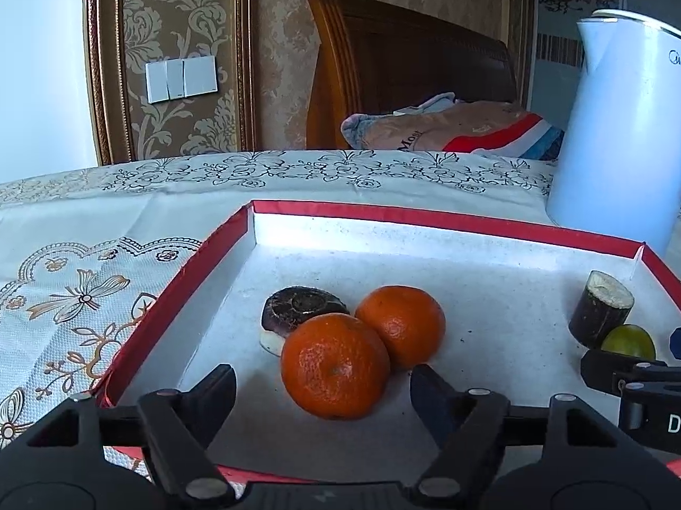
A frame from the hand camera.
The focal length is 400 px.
* **nearer item, the wooden headboard vs the green fruit at x=626, y=339:** The green fruit
* **the orange at x=334, y=363 breadth:** 4.4 centimetres
* **the patterned cloth at x=29, y=281 range from camera:** 24.8 centimetres
* **distance camera to the orange at x=334, y=363:** 14.7 centimetres
* **3D dist the patterned cloth at x=29, y=281 to the green fruit at x=626, y=339:** 39.7 centimetres
* **the wooden headboard at x=385, y=57–the orange at x=334, y=363 distance:** 126.2 centimetres
